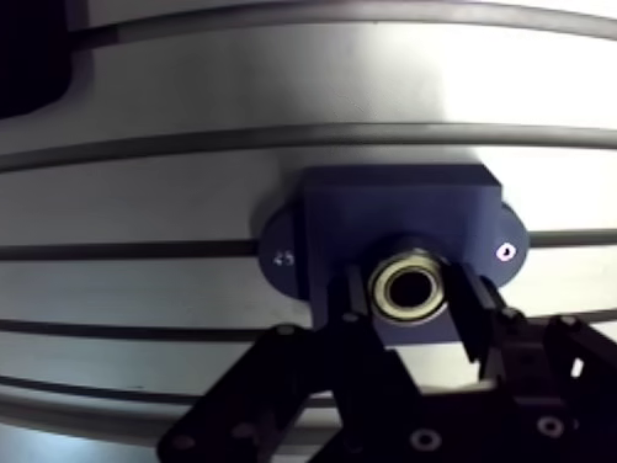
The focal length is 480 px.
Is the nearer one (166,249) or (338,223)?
(338,223)

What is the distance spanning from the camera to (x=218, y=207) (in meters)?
0.20

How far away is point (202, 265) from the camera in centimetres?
21.6

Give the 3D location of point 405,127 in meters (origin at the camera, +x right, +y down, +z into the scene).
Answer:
(0.040, -0.043, 0.187)

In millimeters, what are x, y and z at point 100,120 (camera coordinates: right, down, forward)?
(-90, -48, 186)

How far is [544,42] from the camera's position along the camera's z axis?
0.16 metres

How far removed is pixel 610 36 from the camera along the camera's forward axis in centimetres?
16.3

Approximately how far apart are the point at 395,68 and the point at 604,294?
162 mm

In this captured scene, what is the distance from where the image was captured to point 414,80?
0.17 m

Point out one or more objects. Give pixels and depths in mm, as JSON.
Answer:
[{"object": "blue housing", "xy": [398, 214], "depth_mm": 175}]

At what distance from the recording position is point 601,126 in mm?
175

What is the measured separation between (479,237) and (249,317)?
0.12 m

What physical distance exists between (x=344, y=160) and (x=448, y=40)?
6.5 cm

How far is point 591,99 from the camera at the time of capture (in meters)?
0.17

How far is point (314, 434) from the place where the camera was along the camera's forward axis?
0.26 metres

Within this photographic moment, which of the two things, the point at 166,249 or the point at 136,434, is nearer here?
the point at 166,249

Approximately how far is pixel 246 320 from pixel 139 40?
14.0 centimetres

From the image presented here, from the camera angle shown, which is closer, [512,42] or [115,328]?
[512,42]
